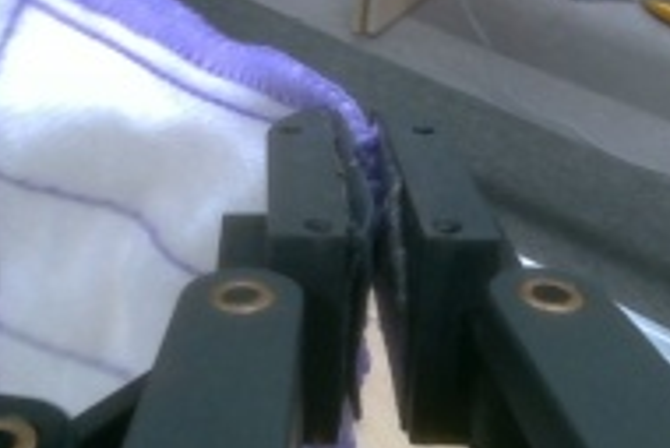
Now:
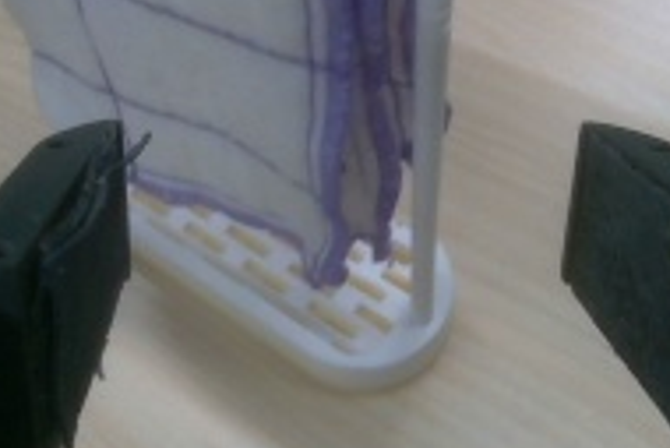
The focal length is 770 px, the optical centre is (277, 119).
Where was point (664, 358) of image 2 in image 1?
on the gripper
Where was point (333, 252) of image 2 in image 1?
out of view
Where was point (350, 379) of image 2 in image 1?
out of view
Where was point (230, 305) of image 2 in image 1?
out of view
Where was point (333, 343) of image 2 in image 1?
out of view
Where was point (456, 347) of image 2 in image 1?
out of view
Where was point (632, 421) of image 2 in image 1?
out of view
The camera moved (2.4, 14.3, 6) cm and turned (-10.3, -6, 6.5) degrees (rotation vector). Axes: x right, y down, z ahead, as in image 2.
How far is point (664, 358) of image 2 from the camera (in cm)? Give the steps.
Match in image 1: it moves with the camera, so can't triangulate
Depth ≈ 8.0 cm
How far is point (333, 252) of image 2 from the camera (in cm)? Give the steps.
Match in image 1: out of view, so can't triangulate
Depth ≈ 21.5 cm
